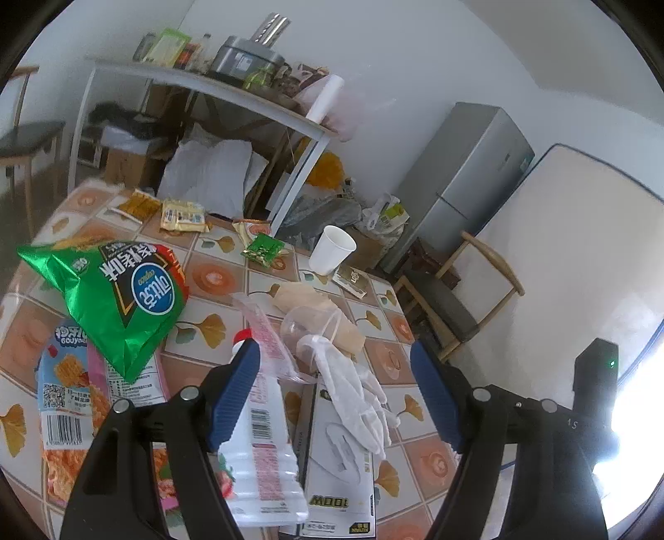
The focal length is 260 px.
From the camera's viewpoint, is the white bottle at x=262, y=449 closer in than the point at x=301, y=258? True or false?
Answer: true
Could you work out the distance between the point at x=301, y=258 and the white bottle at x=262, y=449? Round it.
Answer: roughly 0.42 m
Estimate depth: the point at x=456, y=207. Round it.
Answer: roughly 1.67 m
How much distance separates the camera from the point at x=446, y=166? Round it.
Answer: roughly 1.63 m
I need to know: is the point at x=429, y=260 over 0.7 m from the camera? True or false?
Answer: true
